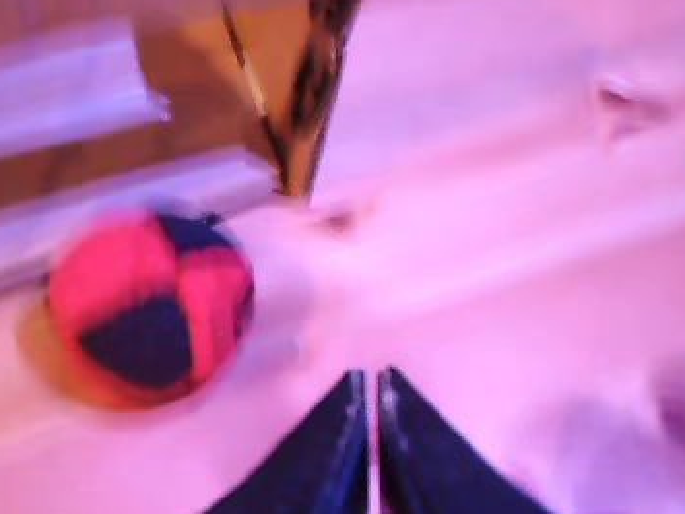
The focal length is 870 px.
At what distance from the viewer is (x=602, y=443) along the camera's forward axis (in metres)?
0.283

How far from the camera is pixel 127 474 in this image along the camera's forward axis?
0.250 meters

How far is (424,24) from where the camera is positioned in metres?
0.379

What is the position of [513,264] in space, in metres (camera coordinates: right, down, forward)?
(0.061, 0.003, 0.315)

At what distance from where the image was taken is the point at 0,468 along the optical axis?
0.801ft

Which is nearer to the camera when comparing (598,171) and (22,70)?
(22,70)

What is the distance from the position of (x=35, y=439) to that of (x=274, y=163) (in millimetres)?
118

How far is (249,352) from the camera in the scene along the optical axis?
0.277m

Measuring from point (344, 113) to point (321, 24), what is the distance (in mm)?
91

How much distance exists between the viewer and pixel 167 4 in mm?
199

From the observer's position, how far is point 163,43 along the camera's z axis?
0.288 m

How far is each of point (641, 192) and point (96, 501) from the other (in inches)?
9.09

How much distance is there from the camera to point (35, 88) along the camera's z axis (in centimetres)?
27.0

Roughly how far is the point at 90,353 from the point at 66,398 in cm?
2.4

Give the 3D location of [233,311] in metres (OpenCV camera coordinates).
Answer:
(-0.031, 0.015, 0.251)

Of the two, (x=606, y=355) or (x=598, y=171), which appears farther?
(x=598, y=171)

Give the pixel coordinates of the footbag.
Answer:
(150, 309)

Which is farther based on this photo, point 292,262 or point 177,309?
point 292,262
